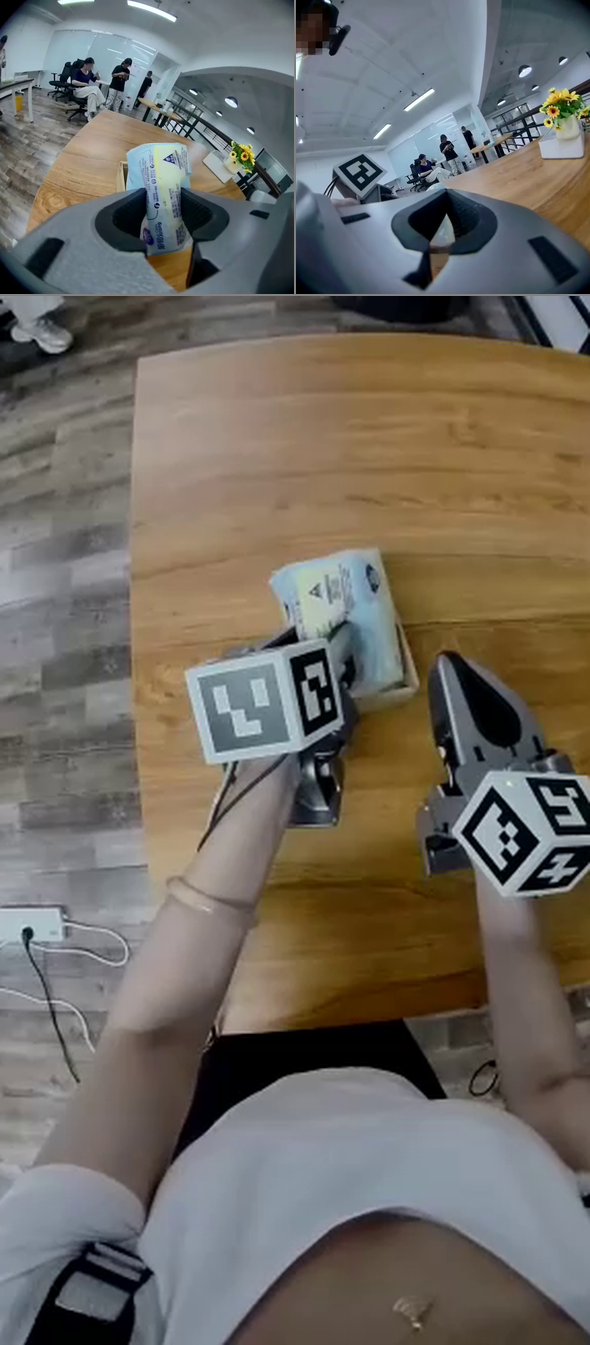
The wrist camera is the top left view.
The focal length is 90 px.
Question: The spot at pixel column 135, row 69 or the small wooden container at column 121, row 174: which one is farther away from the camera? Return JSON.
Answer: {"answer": "spot at pixel column 135, row 69"}

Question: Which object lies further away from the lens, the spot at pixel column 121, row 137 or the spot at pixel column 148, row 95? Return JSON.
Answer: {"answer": "spot at pixel column 148, row 95"}

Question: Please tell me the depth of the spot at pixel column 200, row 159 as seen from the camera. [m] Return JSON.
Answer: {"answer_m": 0.52}

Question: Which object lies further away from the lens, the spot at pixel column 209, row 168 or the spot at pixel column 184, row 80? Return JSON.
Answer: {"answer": "spot at pixel column 184, row 80"}

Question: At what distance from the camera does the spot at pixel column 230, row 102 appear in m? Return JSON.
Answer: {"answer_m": 2.03}

